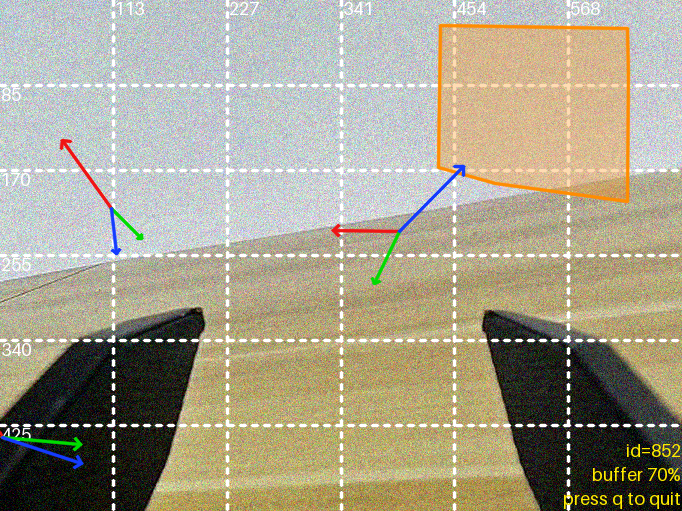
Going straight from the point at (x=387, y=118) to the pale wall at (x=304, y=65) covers 125 mm.
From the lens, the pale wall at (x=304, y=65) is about 513 mm away.
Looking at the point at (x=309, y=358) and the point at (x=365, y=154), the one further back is the point at (x=365, y=154).
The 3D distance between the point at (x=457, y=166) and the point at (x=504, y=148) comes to 61 mm.
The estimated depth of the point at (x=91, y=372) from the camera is 60 mm.
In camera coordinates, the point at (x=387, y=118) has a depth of 524 mm.
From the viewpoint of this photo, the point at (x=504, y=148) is 524 mm away.
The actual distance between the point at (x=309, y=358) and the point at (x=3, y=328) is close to 412 mm.
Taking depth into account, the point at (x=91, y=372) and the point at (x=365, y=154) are 511 mm apart.
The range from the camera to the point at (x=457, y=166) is 536 mm.
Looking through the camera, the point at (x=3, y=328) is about 447 mm away.
